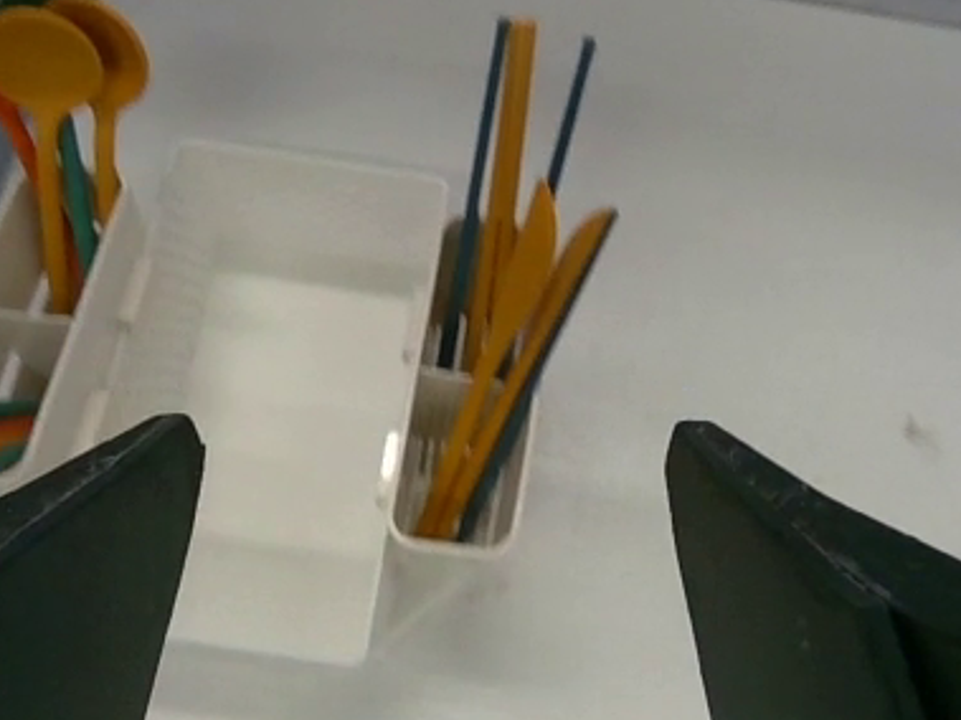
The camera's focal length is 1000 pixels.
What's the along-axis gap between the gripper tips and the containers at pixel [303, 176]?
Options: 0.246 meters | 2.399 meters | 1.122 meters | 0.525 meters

0.246 meters

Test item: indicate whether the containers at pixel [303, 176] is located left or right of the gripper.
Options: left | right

left

